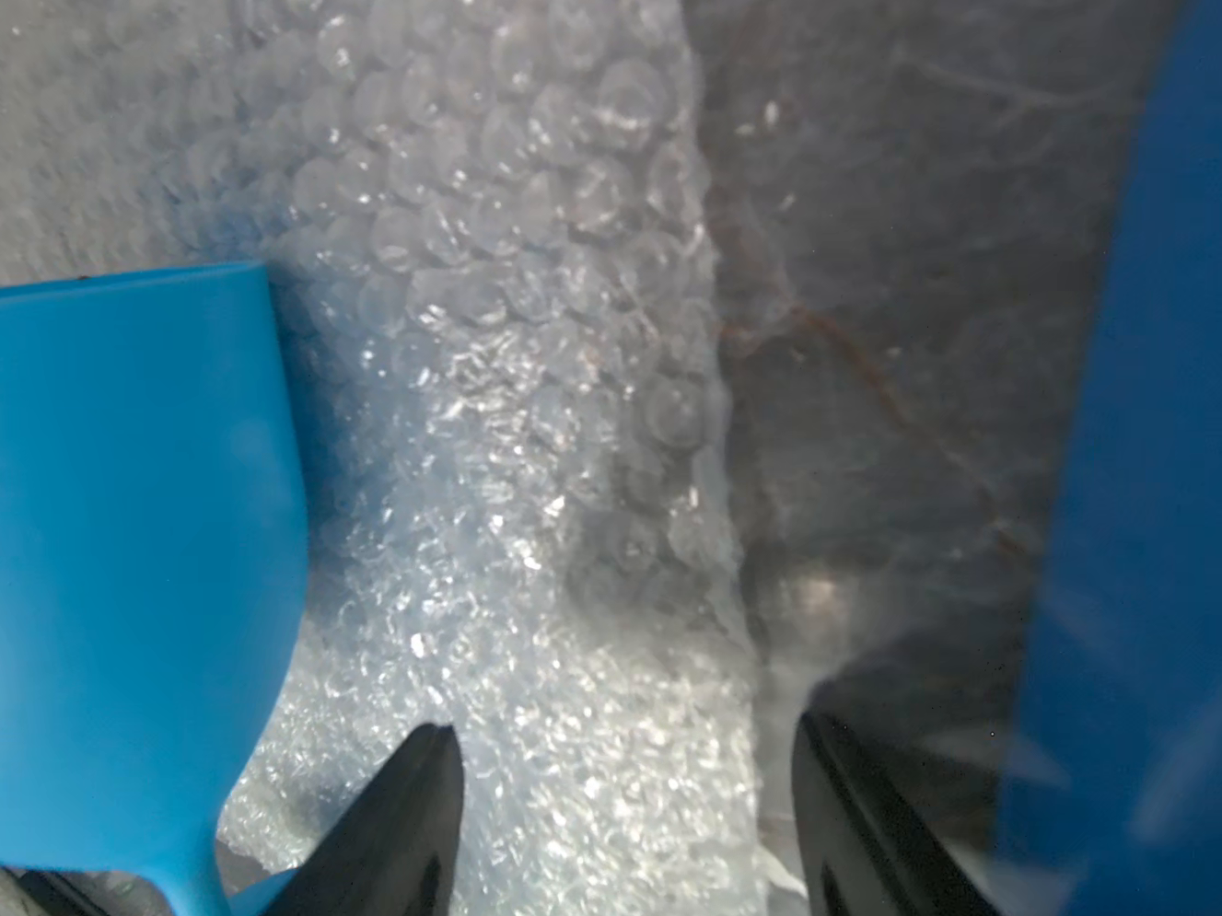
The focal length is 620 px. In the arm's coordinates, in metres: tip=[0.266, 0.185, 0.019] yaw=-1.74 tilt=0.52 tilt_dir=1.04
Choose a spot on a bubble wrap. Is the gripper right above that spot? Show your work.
Bubble wrap: pixel (341, 65)
Going straight down, the gripper lands at: (669, 691)
Gap right in the image ≈ -0.061 m
Gap up in the image ≈ 0.096 m
Image right, in the arm's axes = (cos(yaw), sin(yaw)) = (cos(-1.74), sin(-1.74)) = (-0.168, -0.986)
Image up, in the arm's axes = (-sin(yaw), cos(yaw)) = (0.986, -0.168)
Move = gap right · image right + gap up · image up = -0.061 · (-0.168, -0.986) + 0.096 · (0.986, -0.168) = (0.105, 0.044) m
Target = tip + move = (0.266, 0.185) + (0.105, 0.044) = (0.371, 0.229) m
Length of the move = √(0.105² + 0.044²) = 0.114 m
Lined up (within 0.02 m)? 0.114 ≥ 0.02, so no
